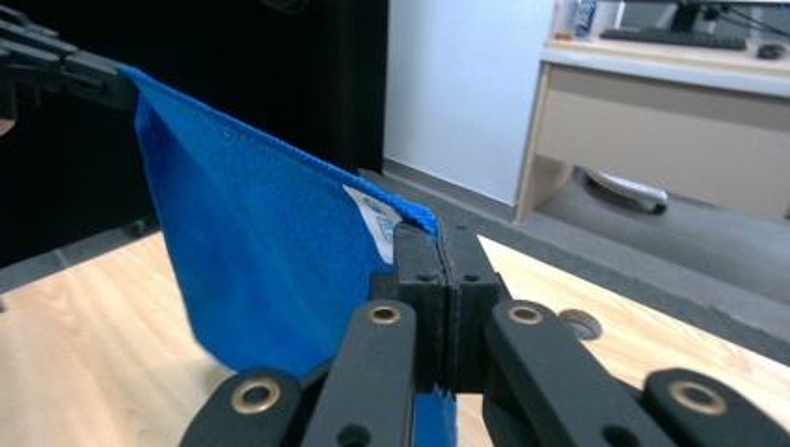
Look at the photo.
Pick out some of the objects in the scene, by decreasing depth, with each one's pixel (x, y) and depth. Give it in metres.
- black keyboard: [660, 36]; 1.333 m
- white desk: [705, 125]; 1.197 m

